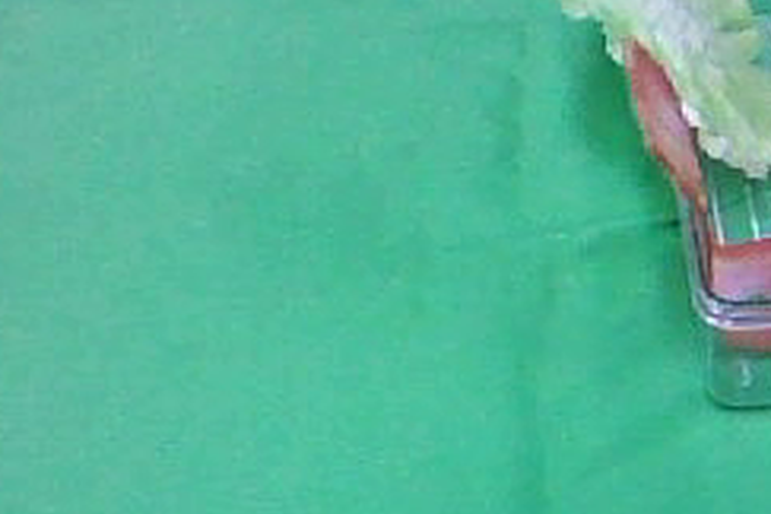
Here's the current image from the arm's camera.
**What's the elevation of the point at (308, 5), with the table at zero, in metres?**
About 0.00 m

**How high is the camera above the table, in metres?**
About 0.35 m

